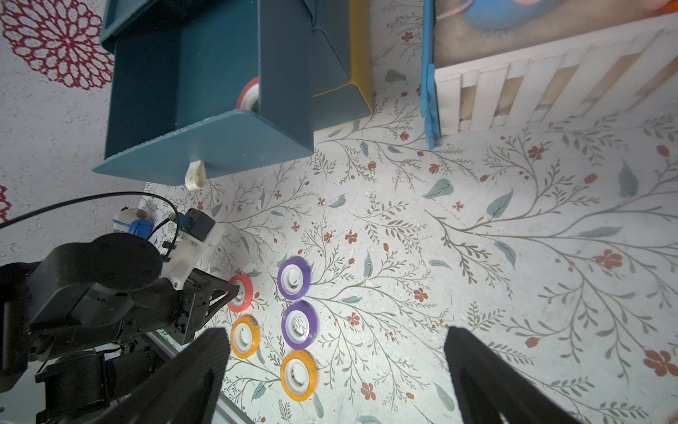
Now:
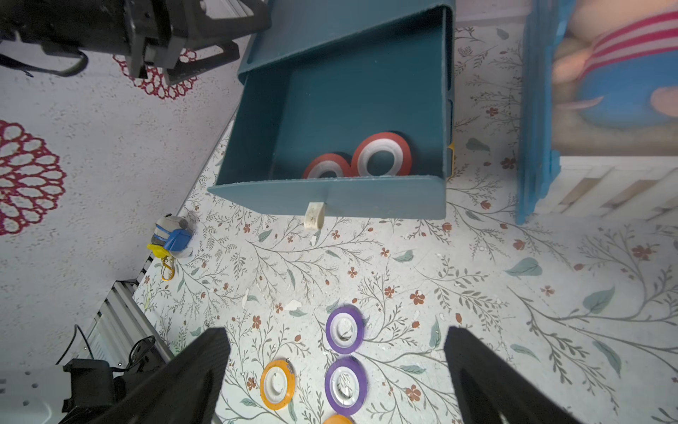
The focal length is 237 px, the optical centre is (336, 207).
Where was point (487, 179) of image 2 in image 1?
[405, 109]
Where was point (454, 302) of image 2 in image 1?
[382, 234]
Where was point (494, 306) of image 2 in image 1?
[415, 230]
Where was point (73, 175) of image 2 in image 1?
[14, 187]
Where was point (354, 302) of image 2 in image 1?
[299, 253]
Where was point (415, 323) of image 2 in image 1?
[351, 260]
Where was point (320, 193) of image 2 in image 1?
[183, 150]
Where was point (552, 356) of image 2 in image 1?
[461, 263]
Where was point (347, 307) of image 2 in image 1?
[294, 258]
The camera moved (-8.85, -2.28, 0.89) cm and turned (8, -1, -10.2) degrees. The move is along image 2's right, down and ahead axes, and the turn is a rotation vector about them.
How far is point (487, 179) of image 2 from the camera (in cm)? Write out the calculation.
Same point in image 1: (405, 109)
Lens distortion: small
With the camera's turn undone = (405, 109) rotated by (-8, 1, 10.2) degrees = (419, 159)
Shift in x = 419 − 487 = -68 px
Pixels from centre = 419 − 336 = 83 px
Depth = (focal length × move right − pixels from centre × move ahead) / shift = (237 × (-8.85) − 83 × 0.89) / (-68) = (-2097.45 − 73.87) / (-68) = -2171.32 / (-68) = 31.9 cm
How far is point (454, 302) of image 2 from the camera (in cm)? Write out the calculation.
Same point in image 1: (382, 234)
Lens distortion: small
With the camera's turn undone = (382, 234) rotated by (-8, 1, 10.2) degrees = (379, 277)
Shift in x = 379 − 454 = -75 px
Pixels from centre = 379 − 336 = 43 px
Depth = (focal length × move right − pixels from centre × move ahead) / shift = (237 × (-8.85) − 43 × 0.89) / (-75) = (-2097.45 − 38.27) / (-75) = -2135.72 / (-75) = 28.5 cm
